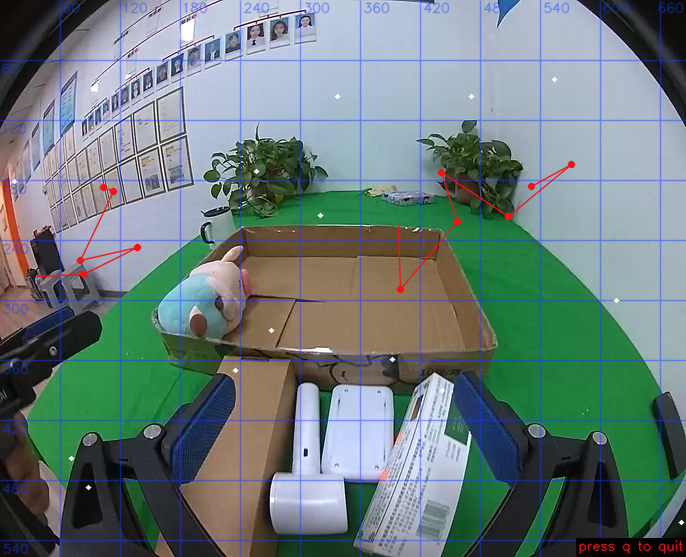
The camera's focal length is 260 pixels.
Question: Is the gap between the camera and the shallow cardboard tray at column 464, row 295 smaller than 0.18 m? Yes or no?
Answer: no

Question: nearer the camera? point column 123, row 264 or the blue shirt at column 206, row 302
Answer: blue shirt at column 206, row 302

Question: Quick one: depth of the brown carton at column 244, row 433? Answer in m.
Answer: 0.188

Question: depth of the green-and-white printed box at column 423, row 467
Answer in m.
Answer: 0.172

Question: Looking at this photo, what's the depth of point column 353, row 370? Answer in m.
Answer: 0.258

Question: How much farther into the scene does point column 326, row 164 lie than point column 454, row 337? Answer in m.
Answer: 0.831

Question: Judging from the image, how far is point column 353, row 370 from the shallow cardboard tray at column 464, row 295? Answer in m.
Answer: 0.198

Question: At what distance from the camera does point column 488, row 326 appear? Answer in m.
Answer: 0.258

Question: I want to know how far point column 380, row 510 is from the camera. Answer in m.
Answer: 0.145

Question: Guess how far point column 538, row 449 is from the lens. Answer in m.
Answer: 0.051

